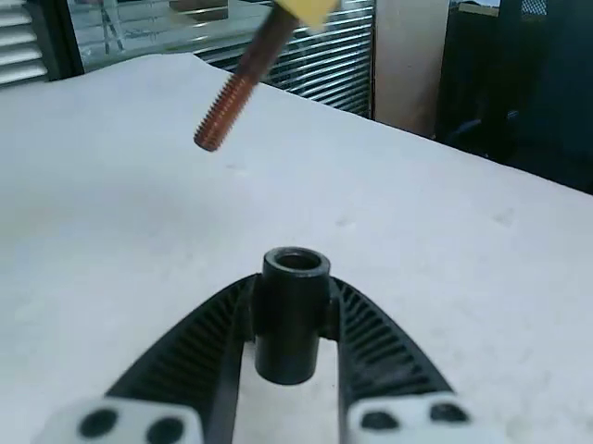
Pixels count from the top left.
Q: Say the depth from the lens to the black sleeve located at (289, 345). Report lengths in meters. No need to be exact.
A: About 0.12 meters.
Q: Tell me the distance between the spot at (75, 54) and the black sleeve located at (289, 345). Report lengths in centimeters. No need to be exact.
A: 69 centimeters or so.
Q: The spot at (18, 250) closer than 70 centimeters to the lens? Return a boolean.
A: true
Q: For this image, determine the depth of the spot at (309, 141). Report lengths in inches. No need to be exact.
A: It's about 18 inches away.
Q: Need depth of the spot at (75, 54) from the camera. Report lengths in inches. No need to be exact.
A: Close to 25 inches.
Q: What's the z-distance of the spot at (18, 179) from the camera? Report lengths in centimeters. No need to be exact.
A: Somewhere near 38 centimeters.
